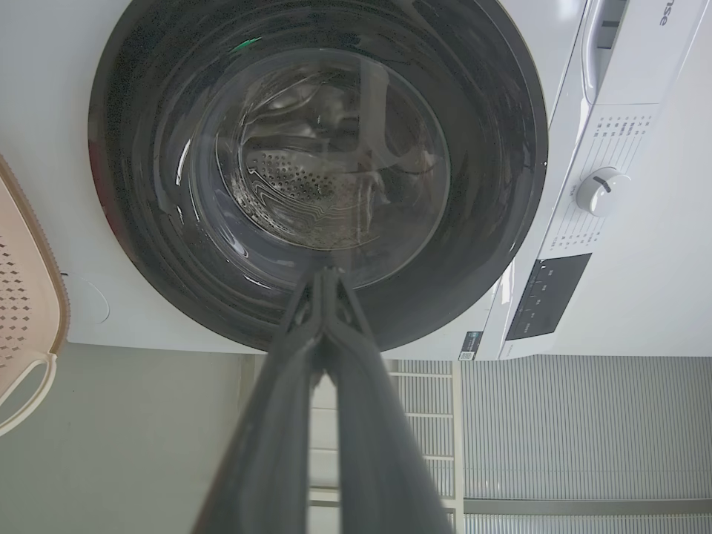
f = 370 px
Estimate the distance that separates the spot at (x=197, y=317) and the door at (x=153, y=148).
About 22.5 centimeters.
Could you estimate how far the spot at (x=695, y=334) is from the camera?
About 66.1 centimeters.
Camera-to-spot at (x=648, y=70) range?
About 37.1 centimeters.
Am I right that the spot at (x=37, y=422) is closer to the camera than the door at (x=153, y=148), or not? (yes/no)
No.
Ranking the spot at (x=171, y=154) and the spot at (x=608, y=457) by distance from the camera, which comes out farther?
The spot at (x=608, y=457).
